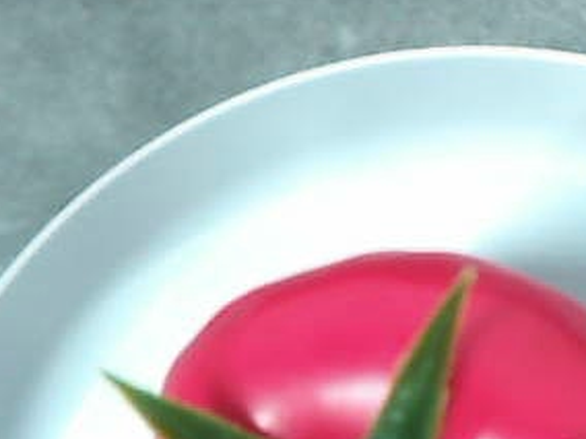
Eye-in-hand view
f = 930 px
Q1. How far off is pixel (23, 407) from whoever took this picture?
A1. 165 mm

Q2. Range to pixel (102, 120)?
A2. 184 mm

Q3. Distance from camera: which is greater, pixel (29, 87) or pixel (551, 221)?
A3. pixel (29, 87)

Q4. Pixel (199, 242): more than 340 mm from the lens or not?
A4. no

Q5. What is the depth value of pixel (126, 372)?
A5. 166 mm

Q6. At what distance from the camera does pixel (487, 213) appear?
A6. 155 mm

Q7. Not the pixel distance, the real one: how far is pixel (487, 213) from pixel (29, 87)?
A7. 91 mm

